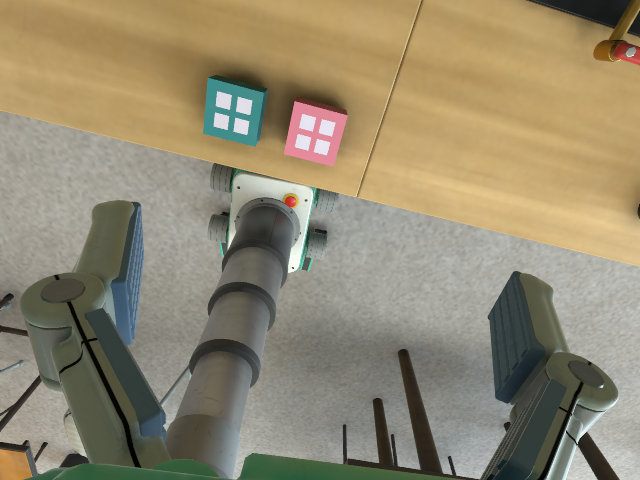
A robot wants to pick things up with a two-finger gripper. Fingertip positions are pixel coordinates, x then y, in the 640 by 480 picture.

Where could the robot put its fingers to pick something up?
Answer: [[282, 121], [348, 138]]

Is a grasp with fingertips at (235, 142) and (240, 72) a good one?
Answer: Yes

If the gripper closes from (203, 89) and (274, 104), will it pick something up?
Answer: Yes

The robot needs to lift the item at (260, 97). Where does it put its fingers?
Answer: [[203, 100], [272, 118]]

